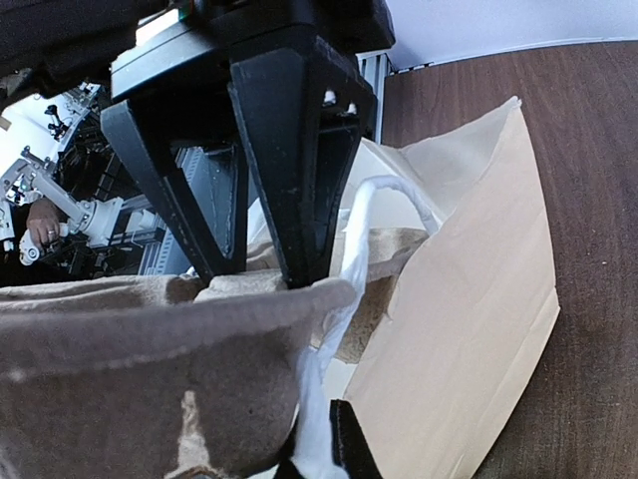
Does the point at x=596, y=146 appear closer to the camera than the point at x=273, y=60 in this picture? Answer yes or no.
=> No
From where this photo was taken, how far away is the point at x=299, y=79? No need to be exact. Answer in a sentence.
=> The range from the camera to the point at x=299, y=79 is 7 cm.
At what distance from the camera does the point at x=169, y=297 appear? No need to be exact. Answer in a sentence.
=> The image puts the point at x=169, y=297 at a depth of 10 cm.
